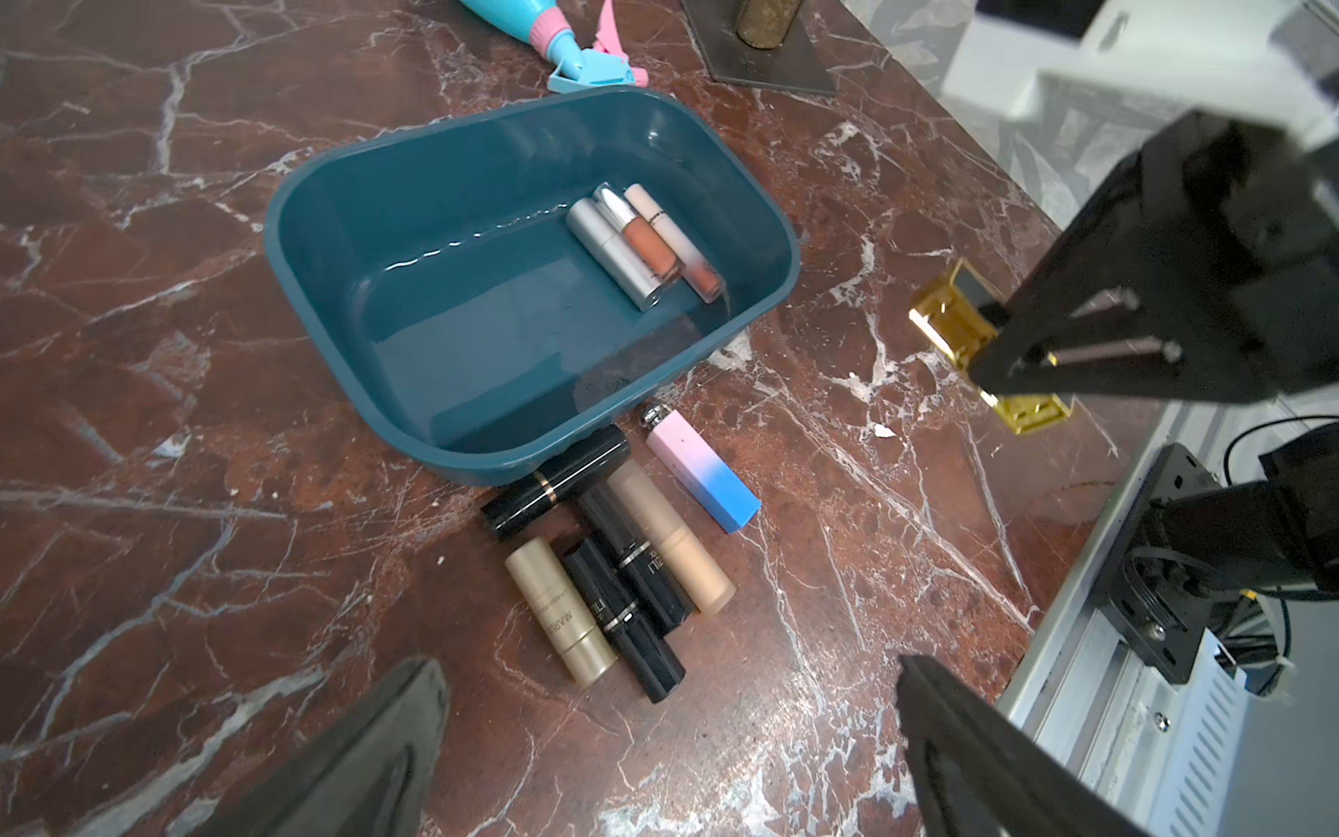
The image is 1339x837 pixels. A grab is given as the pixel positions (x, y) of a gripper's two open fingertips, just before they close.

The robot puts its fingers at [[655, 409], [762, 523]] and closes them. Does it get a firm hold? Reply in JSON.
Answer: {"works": false, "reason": "blocked"}

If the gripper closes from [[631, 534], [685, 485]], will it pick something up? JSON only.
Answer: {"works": false, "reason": "finger_hits_object"}

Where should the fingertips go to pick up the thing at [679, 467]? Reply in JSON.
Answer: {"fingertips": [[716, 550], [757, 491]]}

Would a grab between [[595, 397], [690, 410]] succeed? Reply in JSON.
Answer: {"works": false, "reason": "slips"}

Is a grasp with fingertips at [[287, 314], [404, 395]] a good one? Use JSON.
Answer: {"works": false, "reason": "too_narrow"}

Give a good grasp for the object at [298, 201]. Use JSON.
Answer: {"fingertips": [[614, 364], [675, 444]]}

